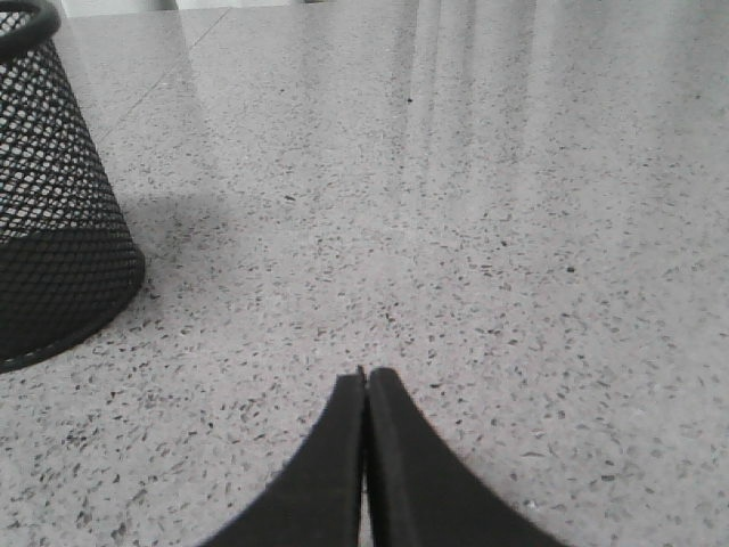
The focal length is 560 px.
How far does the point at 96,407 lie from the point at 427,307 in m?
0.110

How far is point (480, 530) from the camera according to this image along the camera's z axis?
2.44 inches

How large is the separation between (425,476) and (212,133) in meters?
0.288

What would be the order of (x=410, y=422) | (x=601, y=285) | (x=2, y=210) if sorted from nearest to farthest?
(x=410, y=422), (x=2, y=210), (x=601, y=285)

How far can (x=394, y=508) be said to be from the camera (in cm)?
6.8

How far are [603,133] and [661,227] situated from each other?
84 millimetres

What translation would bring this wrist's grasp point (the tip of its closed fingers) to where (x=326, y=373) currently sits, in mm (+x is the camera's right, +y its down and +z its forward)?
(-14, 3, 57)

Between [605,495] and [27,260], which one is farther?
[27,260]

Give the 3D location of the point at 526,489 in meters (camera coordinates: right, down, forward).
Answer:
(0.039, 0.057, 0.140)

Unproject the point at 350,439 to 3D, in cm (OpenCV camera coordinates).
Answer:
(-0.3, 2.7, 8.6)

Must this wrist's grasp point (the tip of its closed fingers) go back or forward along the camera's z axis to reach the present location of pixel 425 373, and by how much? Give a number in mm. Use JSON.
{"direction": "forward", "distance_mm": 54}

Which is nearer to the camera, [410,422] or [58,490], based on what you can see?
[410,422]

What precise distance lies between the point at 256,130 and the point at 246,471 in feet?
0.728

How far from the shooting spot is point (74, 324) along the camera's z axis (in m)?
0.193

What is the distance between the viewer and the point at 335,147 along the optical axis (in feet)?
0.983

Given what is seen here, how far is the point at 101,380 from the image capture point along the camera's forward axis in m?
0.180

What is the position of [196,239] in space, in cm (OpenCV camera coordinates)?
(-7.4, -0.9, 23.9)

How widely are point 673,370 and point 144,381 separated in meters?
0.162

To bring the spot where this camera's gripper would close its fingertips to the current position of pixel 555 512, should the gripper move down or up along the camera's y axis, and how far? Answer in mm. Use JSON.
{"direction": "down", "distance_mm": 28}

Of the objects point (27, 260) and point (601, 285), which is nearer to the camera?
point (27, 260)

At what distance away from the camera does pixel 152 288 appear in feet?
0.708

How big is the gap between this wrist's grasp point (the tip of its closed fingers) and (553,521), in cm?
5.4

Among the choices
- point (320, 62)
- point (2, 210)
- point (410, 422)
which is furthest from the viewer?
point (320, 62)

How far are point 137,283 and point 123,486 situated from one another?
0.087 meters

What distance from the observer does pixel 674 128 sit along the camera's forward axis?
0.286 metres

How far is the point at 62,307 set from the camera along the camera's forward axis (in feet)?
0.616

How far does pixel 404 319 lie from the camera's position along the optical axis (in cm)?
19.1
